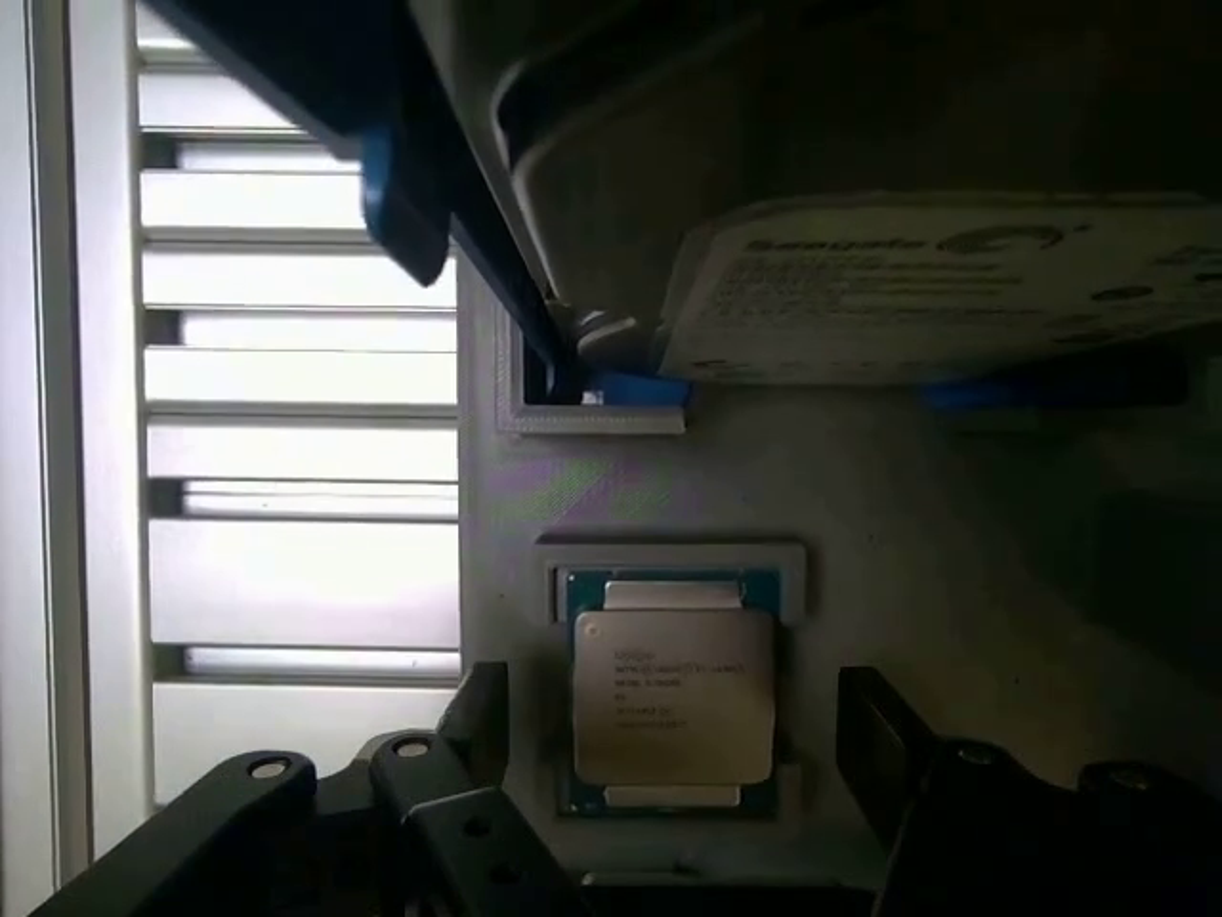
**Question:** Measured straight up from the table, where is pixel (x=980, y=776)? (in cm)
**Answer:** It's 7.2 centimeters up.

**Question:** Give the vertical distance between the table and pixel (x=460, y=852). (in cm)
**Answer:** Its height is 9.9 centimeters.

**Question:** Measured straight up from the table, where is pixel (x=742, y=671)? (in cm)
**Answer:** It's 1.6 centimeters up.

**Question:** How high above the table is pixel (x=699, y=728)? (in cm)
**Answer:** It's 1.6 centimeters up.

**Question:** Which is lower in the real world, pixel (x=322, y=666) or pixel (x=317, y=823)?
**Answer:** Pixel (x=322, y=666) is lower.

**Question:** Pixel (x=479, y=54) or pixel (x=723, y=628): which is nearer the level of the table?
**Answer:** Pixel (x=723, y=628) is lower.

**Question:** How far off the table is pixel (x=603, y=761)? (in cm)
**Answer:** Its height is 1.7 centimeters.

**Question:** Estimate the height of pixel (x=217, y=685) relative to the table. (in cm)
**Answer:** Its height is 0.0 centimeters.

